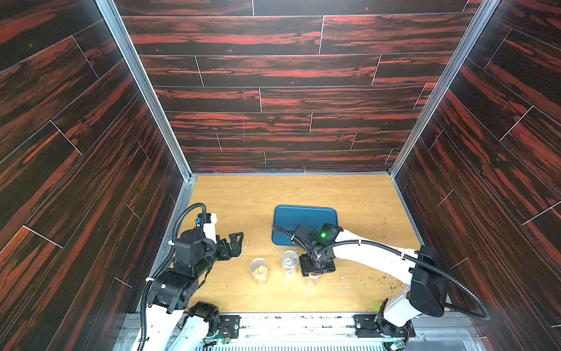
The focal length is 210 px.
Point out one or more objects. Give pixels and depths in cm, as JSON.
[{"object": "clear jar with yellow snacks", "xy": [258, 266], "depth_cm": 81.9}]
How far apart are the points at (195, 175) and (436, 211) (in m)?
1.230
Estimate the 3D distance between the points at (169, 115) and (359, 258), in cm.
97.6
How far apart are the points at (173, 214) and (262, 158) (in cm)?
54.8
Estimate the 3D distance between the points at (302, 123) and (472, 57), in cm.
64.5
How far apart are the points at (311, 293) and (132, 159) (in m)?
0.849
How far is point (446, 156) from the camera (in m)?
0.850
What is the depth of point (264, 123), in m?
0.988
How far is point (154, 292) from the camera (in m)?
0.459
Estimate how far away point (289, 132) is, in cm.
102.7
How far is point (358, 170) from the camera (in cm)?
127.3
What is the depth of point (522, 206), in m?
0.586
